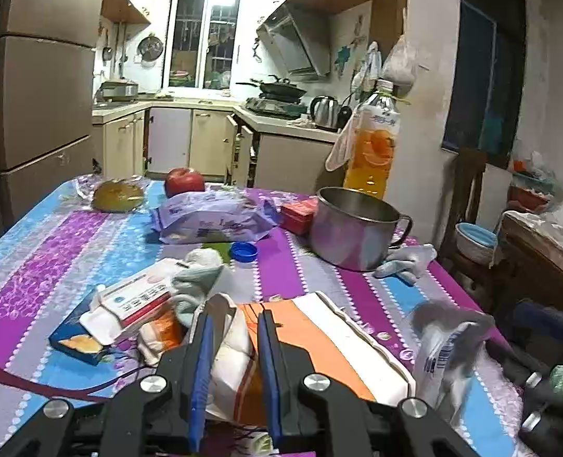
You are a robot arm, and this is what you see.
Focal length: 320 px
The direct distance between the surface at (289, 419) and the surface at (273, 187) works out to 66.1 inches.
The direct distance between the surface at (273, 168) and the surface at (315, 218) works out to 48.0 inches.
The direct distance between the surface at (324, 9) and the surface at (112, 269) works out to 88.2 inches.
Along the camera's viewing axis, the surface at (273, 168) is 65.8 inches out.
From where the picture was taken, the surface at (273, 187) is about 67.8 inches away.
